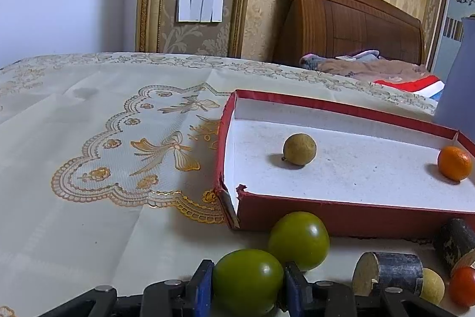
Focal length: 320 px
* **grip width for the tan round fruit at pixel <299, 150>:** 2.9 cm
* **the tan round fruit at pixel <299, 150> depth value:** 26.8 cm
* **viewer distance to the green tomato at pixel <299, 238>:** 15.7 cm
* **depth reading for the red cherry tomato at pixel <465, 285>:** 16.1 cm
